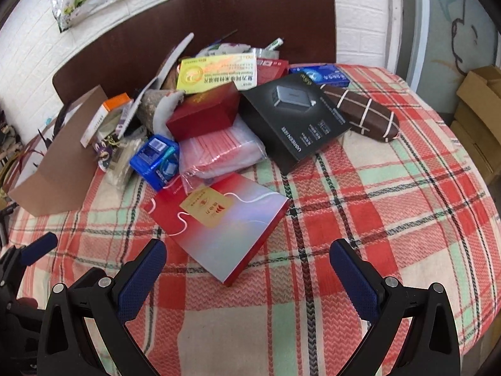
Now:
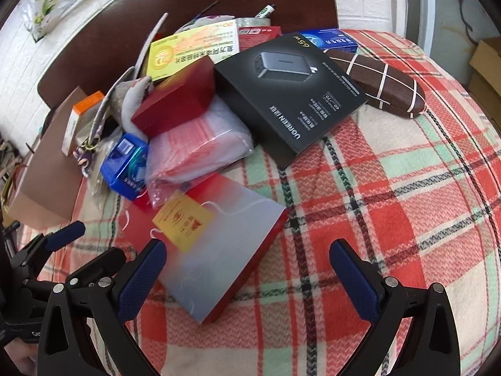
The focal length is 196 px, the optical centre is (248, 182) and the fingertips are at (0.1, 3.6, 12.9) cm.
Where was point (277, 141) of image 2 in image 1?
[284, 152]
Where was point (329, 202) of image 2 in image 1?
[318, 199]
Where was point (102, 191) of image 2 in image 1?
[124, 182]
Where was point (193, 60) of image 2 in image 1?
[220, 83]
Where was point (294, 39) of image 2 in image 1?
[300, 77]
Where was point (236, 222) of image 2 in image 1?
[251, 208]
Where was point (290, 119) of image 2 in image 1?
[294, 137]
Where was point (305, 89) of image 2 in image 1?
[306, 117]
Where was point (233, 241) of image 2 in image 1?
[248, 222]
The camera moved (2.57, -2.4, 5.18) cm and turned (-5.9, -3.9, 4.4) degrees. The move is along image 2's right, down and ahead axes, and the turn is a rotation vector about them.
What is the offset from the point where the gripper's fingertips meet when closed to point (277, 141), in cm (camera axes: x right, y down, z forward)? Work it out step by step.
In image 1: (284, 152)
Lens distortion: small
Corrected for the turn = (284, 152) rotated by (5.9, 3.9, -4.4) degrees = (296, 127)
Disparity in x = 296 - 277 = 19 px
Pixels from centre = 296 - 248 = 48 px
Depth = (focal length · move right - pixels from centre · move ahead) / disparity = (196 · 2.57 - 48 · 5.18) / 19 = (503.72 - 248.64) / 19 = 255.08 / 19 = 13.4 cm
Right of the camera = (x - centre x) · depth / focal length = (277 - 248) · 13.4 / 196 = 2.0 cm
Down from the camera = (y - centre y) · depth / focal length = (141 - 182) · 13.4 / 196 = -2.8 cm
Offset = (right, down, depth) - fingertips = (2.0, -2.8, 13.4) - (0.1, 3.6, 12.9) = (1.9, -6.4, 0.5) cm
Would the fingertips close on that exact spot? no
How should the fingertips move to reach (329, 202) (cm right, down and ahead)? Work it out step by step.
In image 1: (318, 199)
Lens distortion: small
Corrected for the turn = (318, 199) rotated by (5.9, 3.9, -4.4) degrees = (334, 173)
Disparity in y = 173 - 202 = -29 px
Pixels from centre = 173 - 182 = -9 px
Depth = (focal length · move down - pixels from centre · move ahead) / disparity = (196 · (-2.4) - (-9) · 5.18) / (-29) = (-470.4 - (-46.62)) / (-29) = -423.78 / (-29) = 14.6 cm
Right of the camera ≈ 6.4 cm
Down from the camera ≈ 1.6 cm
Offset = (right, down, depth) - fingertips = (6.4, 1.6, 14.6) - (0.1, 3.6, 12.9) = (6.3, -2.0, 1.7) cm
Would the fingertips close on that exact spot? no
